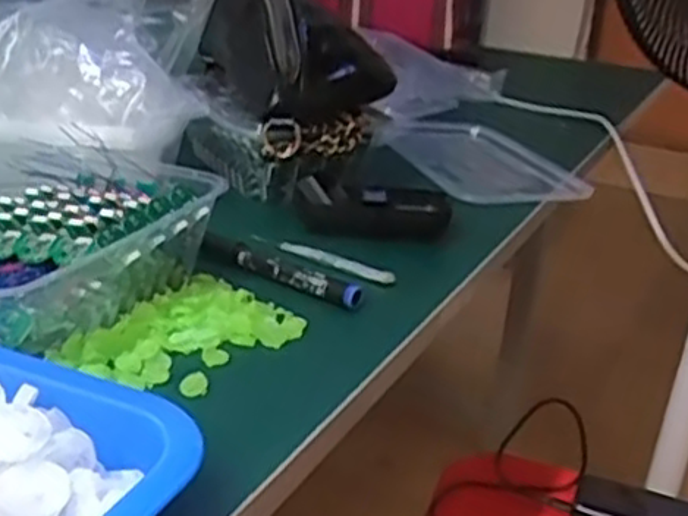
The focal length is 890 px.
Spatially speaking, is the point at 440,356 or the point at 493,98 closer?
the point at 493,98

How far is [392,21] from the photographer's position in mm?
1304

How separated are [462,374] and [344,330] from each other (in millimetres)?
1250

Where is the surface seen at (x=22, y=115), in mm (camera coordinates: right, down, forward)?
(-220, -98, 607)

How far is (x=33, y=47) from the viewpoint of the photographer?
0.61 metres

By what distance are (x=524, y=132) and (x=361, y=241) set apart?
0.49 m

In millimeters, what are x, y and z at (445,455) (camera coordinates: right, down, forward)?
(176, 343, 1554)

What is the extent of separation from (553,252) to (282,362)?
3.497 feet

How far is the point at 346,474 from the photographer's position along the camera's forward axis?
4.926 feet

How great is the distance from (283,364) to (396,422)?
104.6 centimetres

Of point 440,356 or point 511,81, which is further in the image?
point 440,356

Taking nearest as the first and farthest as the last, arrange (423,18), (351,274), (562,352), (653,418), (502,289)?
(351,274)
(423,18)
(502,289)
(562,352)
(653,418)

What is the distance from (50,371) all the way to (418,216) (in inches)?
12.76

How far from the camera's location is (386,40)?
35.68 inches

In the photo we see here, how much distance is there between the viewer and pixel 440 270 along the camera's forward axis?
24.21 inches

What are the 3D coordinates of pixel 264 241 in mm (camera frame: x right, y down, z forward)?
(-54, -12, 612)

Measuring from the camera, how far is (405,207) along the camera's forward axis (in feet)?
2.12

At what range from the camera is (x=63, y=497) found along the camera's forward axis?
32.8cm

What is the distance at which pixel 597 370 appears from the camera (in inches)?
71.68

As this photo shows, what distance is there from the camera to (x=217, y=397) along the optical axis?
441mm

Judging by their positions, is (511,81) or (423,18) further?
(423,18)

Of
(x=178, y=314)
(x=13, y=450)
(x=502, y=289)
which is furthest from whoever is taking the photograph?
(x=502, y=289)

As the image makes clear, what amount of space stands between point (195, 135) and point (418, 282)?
0.30 m
